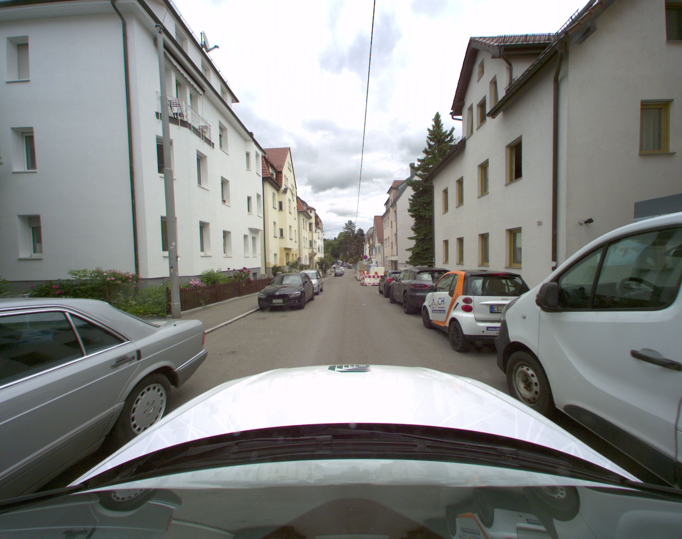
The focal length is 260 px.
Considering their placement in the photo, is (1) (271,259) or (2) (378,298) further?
(1) (271,259)

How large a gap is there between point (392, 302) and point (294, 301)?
4488 mm

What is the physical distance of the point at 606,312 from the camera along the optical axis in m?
1.88

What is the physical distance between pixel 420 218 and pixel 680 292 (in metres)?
23.0

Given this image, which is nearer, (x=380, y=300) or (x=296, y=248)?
(x=380, y=300)

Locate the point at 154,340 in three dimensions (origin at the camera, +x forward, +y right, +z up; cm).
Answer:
(247, -186, -69)

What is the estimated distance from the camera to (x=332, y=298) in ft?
45.3

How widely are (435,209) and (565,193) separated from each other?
32.5 ft

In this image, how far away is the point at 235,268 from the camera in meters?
16.7

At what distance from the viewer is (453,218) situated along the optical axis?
1355 centimetres

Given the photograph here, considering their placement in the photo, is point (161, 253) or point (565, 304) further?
point (161, 253)

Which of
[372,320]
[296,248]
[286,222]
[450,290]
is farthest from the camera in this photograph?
[296,248]

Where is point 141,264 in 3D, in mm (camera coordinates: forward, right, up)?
(9548, -7640, 146)

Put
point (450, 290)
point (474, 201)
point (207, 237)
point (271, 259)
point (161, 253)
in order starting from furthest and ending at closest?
point (271, 259)
point (207, 237)
point (474, 201)
point (161, 253)
point (450, 290)

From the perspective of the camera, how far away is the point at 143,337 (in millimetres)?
2440

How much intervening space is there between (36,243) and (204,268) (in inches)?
233

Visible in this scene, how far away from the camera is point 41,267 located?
9575mm

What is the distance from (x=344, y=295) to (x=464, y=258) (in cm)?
674

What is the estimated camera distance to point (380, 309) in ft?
31.4

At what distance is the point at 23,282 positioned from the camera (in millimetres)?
9635

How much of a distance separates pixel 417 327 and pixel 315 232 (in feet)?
151

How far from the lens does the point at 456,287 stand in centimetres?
513

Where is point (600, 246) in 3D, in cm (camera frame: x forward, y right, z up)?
(200, 199, 17)
